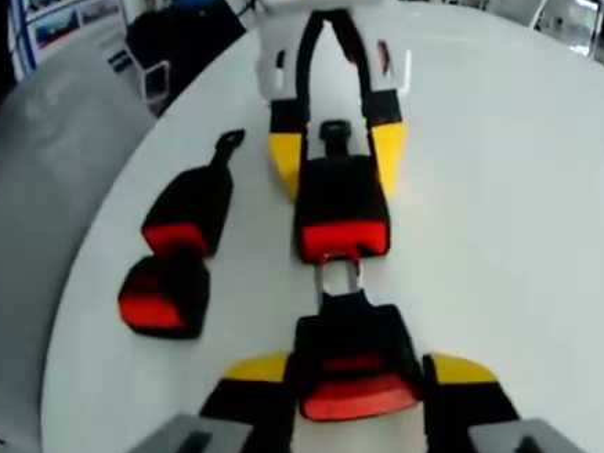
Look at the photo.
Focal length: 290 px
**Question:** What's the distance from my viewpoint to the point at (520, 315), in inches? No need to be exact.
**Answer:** about 5 in

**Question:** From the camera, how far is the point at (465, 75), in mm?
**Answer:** about 334 mm

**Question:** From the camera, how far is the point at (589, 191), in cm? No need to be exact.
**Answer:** about 16 cm

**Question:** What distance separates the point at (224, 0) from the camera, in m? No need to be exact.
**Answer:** about 0.82 m

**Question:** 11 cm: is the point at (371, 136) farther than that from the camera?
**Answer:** yes

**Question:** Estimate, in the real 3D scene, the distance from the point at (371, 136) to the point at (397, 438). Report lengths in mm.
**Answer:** about 169 mm

